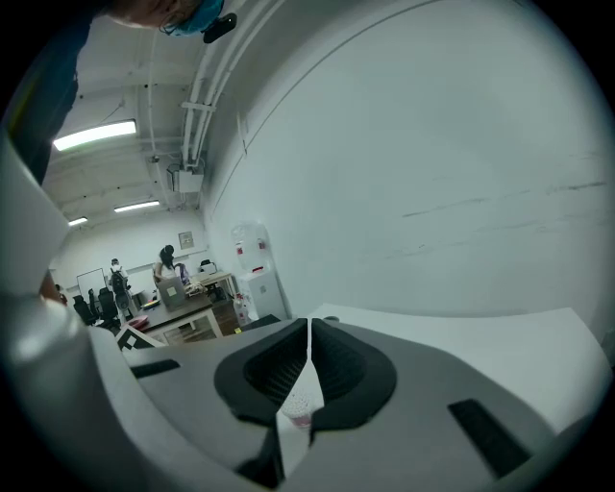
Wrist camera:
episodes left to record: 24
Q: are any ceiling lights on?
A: Yes, several are lit.
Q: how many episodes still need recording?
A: There are 24 episodes left to record.
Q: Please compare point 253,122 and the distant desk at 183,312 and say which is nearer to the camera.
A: distant desk at 183,312
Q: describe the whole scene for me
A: A wide fisheye view from a gripper, with its dark jaws at the bottom center, looks across a white-walled room. People stand near desks and black chairs in the background on the left. Someone wearing a blue face mask is partly visible at the top, close to the camera.
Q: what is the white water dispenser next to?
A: It's next to the white wall.
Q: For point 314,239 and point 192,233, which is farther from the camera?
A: point 192,233
